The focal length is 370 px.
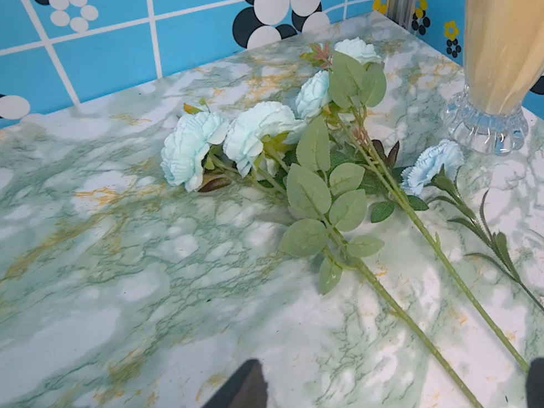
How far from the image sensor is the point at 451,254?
33.0 centimetres

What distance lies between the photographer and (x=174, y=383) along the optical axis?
299 millimetres

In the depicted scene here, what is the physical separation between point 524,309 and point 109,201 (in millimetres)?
389

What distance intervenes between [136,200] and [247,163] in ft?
0.35

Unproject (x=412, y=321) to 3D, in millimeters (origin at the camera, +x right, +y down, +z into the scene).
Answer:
(114, 91, 291)

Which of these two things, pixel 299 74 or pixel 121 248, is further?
pixel 299 74

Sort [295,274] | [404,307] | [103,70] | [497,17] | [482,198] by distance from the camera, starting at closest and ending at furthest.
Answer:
[497,17], [404,307], [295,274], [482,198], [103,70]

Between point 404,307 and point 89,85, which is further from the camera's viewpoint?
point 89,85

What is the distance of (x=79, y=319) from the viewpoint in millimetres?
336

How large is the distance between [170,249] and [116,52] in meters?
0.24

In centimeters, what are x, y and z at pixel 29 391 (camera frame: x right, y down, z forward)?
(-14.5, 11.0, 31.1)

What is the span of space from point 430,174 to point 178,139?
23.9cm

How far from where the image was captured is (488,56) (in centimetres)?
25.1

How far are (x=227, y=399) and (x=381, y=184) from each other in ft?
1.04

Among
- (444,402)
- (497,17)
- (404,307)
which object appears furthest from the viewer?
(404,307)

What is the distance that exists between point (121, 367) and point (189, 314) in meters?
0.05

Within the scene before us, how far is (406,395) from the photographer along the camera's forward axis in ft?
0.88

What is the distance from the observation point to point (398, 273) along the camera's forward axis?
32.6 centimetres

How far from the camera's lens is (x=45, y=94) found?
1.540 ft

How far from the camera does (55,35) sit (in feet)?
1.44

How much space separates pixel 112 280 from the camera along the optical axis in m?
0.35

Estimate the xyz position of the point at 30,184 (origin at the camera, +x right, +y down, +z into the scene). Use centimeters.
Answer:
(-20.5, -2.0, 41.9)
